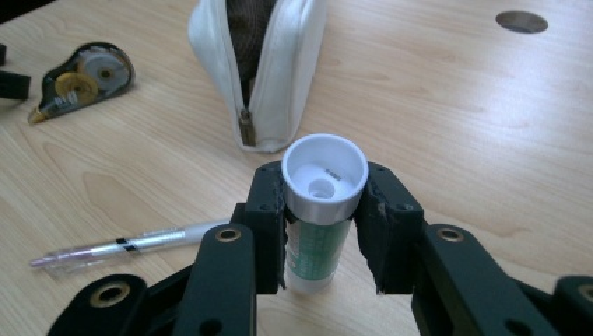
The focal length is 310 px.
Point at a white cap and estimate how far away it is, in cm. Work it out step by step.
Position in the image: (323, 160)
Opposite edges: (324, 135), (324, 224)
Size in the image = 224 - 135 = 89 px
Physical size ≈ 2.8 cm
Depth = focal length · physical size / size in the image = 310 · 2.8 / 89 = 9.8 cm
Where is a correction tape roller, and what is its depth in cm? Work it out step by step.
Position in the image: (93, 77)
Opposite edges: (68, 59), (84, 105)
Size in the image = √((84 - 68)² + (105 - 59)²) = 49 px
Physical size ≈ 4.1 cm
Depth = focal length · physical size / size in the image = 310 · 4.1 / 49 = 25.9 cm
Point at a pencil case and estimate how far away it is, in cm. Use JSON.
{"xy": [265, 94], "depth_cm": 18.7}
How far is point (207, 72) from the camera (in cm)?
18.7
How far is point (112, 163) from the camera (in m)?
0.24
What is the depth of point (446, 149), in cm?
22.6
